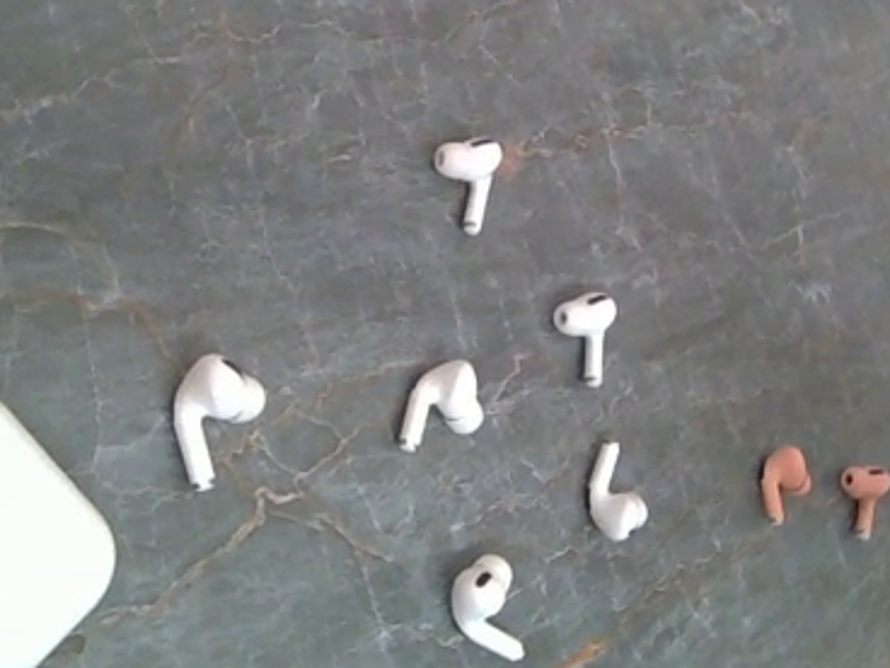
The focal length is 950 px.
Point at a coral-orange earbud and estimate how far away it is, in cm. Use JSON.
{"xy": [784, 473], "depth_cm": 39.1}
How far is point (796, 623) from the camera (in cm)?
38.3
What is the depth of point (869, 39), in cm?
58.9
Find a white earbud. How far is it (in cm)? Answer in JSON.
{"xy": [480, 594], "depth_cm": 27.3}
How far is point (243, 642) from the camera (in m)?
0.24
